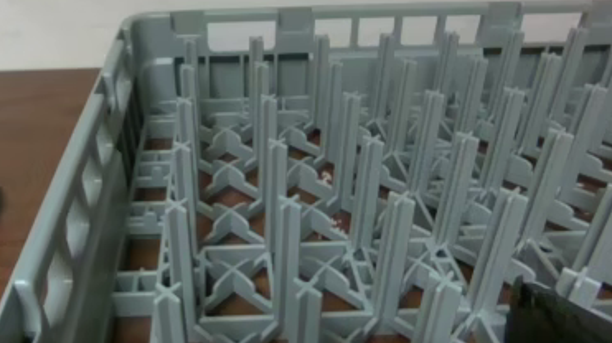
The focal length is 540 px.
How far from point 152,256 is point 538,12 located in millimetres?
378

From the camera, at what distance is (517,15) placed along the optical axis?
0.472 meters

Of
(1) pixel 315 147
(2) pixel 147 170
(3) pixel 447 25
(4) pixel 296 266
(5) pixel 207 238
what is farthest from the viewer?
(3) pixel 447 25

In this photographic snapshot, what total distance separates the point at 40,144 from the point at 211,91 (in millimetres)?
159

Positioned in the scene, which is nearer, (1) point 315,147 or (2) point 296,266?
(2) point 296,266

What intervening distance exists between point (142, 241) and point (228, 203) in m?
0.066

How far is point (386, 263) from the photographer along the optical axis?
0.923 ft

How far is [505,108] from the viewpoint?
37.8 cm

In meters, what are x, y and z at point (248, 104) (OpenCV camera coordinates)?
(-0.052, -0.059, 0.470)

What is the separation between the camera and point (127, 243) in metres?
0.341

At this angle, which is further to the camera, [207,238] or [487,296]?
[207,238]

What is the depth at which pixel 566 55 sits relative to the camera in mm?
473

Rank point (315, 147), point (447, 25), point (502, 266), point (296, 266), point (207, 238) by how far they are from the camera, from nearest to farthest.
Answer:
point (296, 266), point (502, 266), point (207, 238), point (315, 147), point (447, 25)

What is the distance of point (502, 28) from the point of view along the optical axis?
0.473 metres

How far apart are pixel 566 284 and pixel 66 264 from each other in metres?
0.258

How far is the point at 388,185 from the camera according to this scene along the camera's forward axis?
1.332 ft

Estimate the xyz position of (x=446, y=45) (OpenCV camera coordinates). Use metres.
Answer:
(0.113, -0.104, 0.454)

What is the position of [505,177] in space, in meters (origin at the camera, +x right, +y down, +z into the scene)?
(0.144, 0.003, 0.418)

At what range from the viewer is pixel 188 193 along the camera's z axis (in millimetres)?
302

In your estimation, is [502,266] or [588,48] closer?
[502,266]

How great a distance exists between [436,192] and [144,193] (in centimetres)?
21.0

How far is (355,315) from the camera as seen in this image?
0.293 m

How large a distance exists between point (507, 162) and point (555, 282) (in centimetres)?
9.5
